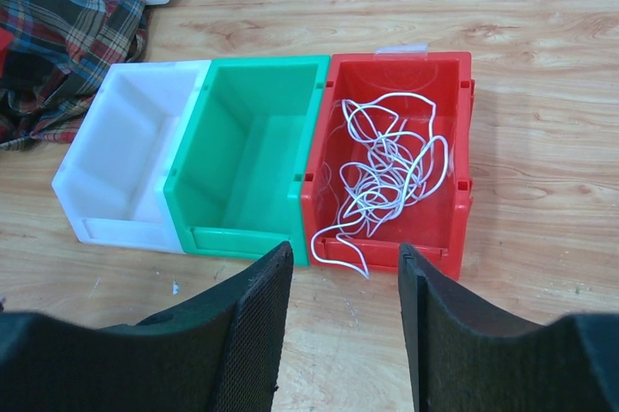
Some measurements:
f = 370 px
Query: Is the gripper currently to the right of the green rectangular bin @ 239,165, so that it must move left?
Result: yes
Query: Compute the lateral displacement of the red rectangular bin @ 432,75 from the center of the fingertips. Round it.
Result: right: 7 cm
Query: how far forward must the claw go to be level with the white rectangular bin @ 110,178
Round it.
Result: 18 cm
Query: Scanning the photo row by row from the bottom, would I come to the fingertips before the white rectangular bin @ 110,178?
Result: yes
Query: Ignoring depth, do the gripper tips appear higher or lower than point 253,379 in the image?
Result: higher
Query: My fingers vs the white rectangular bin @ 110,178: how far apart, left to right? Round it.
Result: left: 25 cm
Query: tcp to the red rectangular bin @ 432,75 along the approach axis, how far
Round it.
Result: 21 cm
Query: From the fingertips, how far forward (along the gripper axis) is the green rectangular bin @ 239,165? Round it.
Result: 20 cm
